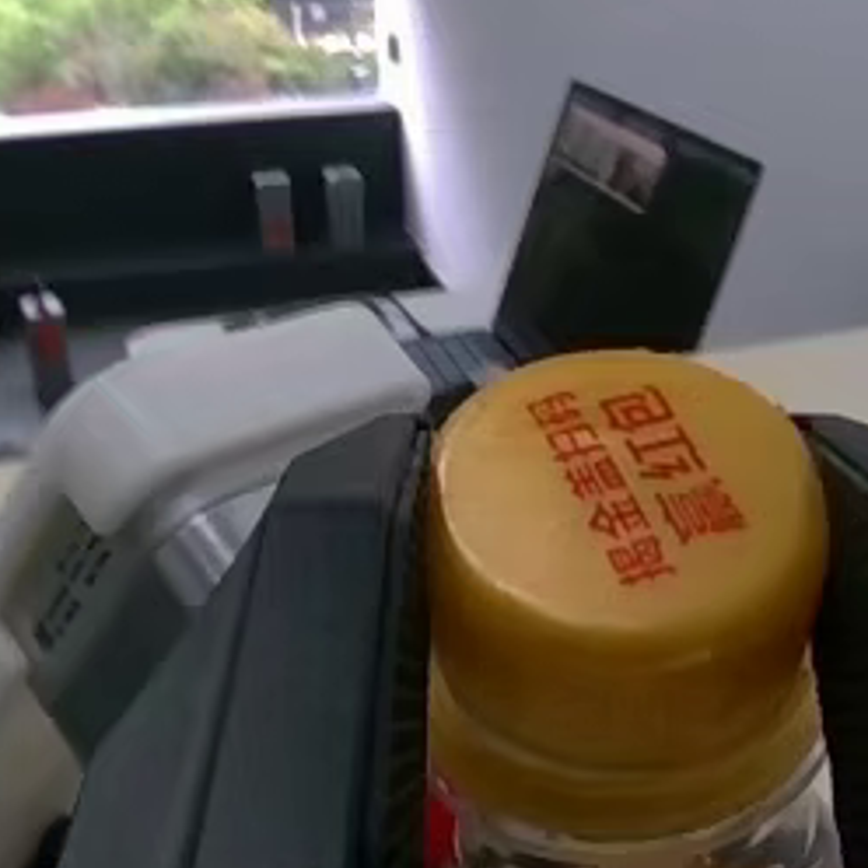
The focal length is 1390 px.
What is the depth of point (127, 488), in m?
0.14
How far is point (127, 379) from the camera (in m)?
0.15
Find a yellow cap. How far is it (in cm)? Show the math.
Location: (631, 526)
Endpoints: (626, 355), (626, 838)
Size in pixels = 838 - 355 = 483 px
Real size ~ 3.3 cm
Distance from the camera = focal length * real size / size in pixels = 1390 * 3.3 / 483 = 9.5 cm
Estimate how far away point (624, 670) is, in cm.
8.1
